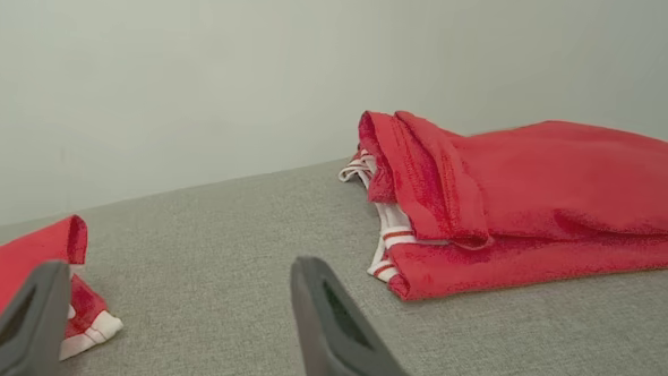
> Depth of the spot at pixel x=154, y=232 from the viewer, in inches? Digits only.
14.8
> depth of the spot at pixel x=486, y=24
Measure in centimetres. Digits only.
65.8
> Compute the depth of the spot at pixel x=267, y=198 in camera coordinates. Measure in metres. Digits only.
0.424
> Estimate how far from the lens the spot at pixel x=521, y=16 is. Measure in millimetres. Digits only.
663
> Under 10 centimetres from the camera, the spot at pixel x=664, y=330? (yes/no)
No.
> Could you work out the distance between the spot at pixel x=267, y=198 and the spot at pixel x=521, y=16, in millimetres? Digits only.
385
